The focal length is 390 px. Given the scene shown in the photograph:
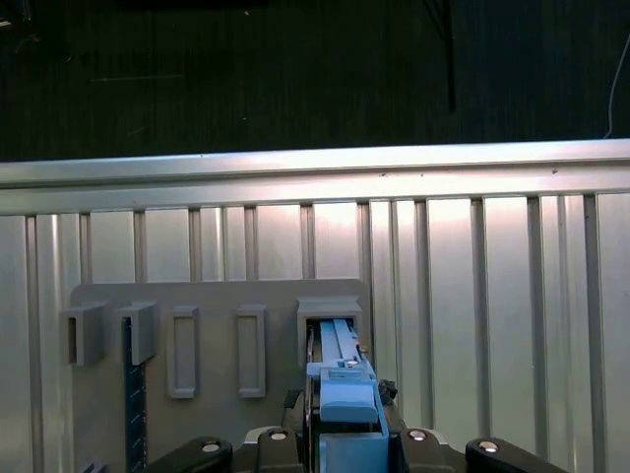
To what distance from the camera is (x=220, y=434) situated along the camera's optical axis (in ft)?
0.866

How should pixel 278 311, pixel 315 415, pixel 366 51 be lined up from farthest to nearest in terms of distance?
1. pixel 366 51
2. pixel 278 311
3. pixel 315 415

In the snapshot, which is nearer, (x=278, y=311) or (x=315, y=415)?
(x=315, y=415)

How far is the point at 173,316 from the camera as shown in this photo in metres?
0.256

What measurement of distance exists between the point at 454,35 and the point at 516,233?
3.362 ft

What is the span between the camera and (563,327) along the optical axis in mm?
272

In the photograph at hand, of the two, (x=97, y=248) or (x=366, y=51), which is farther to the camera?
(x=366, y=51)

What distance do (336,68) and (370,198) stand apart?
93.0cm

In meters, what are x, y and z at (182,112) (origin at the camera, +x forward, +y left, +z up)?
(1.091, 0.368, 0.362)

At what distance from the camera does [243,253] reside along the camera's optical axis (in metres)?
0.274

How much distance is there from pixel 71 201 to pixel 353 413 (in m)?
0.253

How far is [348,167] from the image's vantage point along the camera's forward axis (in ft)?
0.896

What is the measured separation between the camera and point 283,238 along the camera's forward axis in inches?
10.78

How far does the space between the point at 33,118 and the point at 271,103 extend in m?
0.679

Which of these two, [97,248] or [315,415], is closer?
[315,415]

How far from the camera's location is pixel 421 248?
27.4 cm

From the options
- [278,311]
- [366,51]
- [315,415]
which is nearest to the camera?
[315,415]

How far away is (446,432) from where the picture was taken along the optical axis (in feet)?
0.893

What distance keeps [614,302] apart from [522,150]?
0.125 metres

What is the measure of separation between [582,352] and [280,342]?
8.34 inches

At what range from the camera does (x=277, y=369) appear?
0.263 metres

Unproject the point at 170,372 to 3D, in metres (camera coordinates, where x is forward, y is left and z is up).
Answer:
(0.257, 0.095, -0.087)

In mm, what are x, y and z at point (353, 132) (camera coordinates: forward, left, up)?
(1083, -112, 303)
